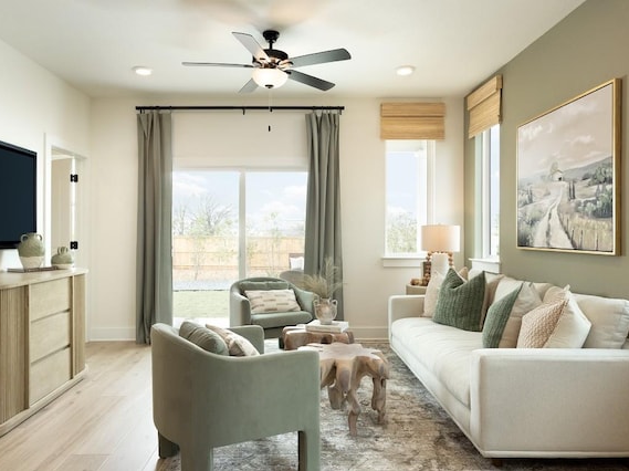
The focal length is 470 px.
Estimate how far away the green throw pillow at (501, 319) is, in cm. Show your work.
Edges: (520, 285), (496, 348)
Physical size ≈ 40.7 cm
Apparent size = sqrt((520 - 496)^2 + (348 - 285)^2) = 67 px
Distance from the camera = focal length * physical size / apparent size = 470 * 40.7 / 67 = 285.5 cm
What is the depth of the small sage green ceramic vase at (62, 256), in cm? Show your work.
Edges: (51, 259), (74, 259)
Physical size ≈ 19.2 cm
Apparent size = 74 - 51 = 23 px
Distance from the camera = focal length * physical size / apparent size = 470 * 19.2 / 23 = 392.3 cm
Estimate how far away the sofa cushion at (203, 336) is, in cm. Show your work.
Edges: (180, 325), (229, 352)
Physical size ≈ 26.0 cm
Apparent size = sqrt((229 - 180)^2 + (352 - 325)^2) = 56 px
Distance from the camera = focal length * physical size / apparent size = 470 * 26.0 / 56 = 218.2 cm
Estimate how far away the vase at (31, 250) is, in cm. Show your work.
Edges: (31, 232), (31, 269)
Physical size ≈ 28.2 cm
Apparent size = 269 - 232 = 37 px
Distance from the camera = focal length * physical size / apparent size = 470 * 28.2 / 37 = 358.2 cm
